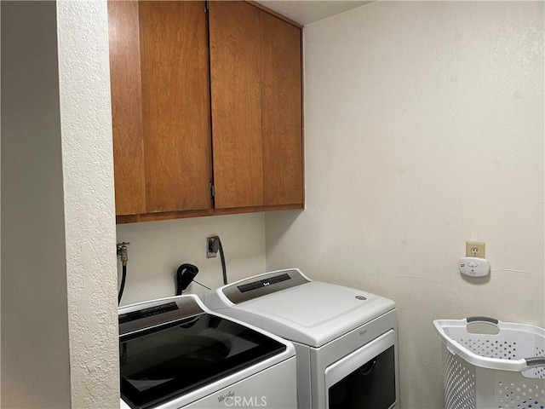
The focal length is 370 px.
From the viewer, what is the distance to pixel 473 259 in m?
1.58

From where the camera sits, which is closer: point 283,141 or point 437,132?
point 437,132

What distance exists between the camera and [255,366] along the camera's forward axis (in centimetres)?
118

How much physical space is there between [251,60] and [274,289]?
44.1 inches

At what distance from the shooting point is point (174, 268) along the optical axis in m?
1.85

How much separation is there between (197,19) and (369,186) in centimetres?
109

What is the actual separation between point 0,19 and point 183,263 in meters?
1.29

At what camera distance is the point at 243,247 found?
7.24 ft

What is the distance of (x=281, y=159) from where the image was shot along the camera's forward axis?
6.40 ft

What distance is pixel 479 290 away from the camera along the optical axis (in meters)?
1.58

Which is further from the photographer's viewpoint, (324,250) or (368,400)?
(324,250)

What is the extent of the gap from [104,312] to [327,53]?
1.74 m

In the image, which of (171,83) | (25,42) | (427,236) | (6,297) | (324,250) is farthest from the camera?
(324,250)

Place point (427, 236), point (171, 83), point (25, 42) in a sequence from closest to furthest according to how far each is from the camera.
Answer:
point (25, 42), point (171, 83), point (427, 236)

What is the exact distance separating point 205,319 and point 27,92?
3.69 feet

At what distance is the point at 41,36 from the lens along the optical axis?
0.66 metres

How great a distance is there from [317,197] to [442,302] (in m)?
0.81

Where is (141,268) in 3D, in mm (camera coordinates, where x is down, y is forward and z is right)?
(294, 1711, -599)

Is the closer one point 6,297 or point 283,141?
point 6,297

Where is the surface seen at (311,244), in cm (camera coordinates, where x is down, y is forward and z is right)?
(23, 213, 22)

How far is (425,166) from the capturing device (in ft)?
5.58

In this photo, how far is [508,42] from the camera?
1.48 meters

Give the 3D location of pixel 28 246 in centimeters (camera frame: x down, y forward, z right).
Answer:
(8, 75, -49)
